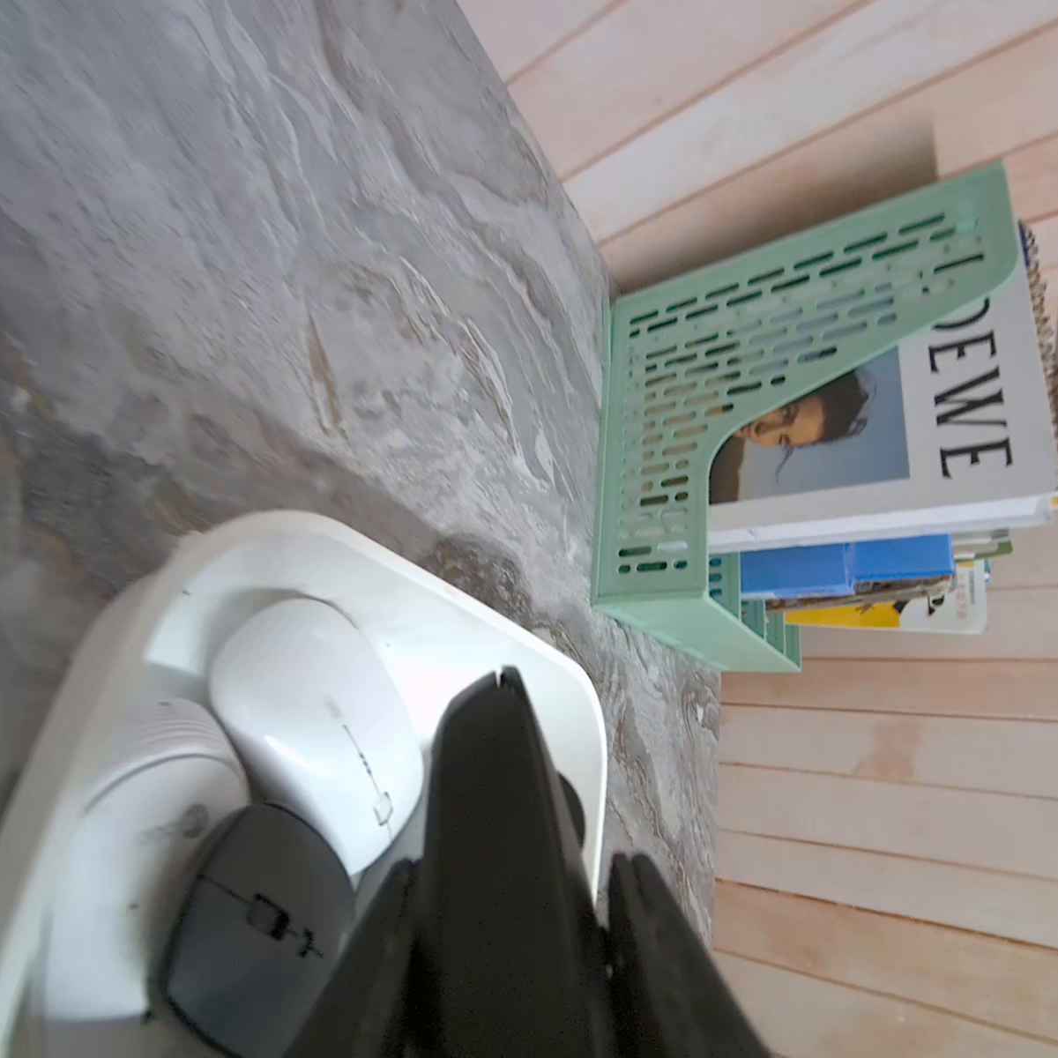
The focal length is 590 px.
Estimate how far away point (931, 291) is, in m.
0.378
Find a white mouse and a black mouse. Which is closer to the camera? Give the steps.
White mouse: pixel (309, 707), depth ≈ 21.8 cm
Black mouse: pixel (267, 901), depth ≈ 17.6 cm
Depths: 17.6 < 21.8
Closer to the camera: black mouse
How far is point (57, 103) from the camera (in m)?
0.190
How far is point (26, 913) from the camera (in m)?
0.119
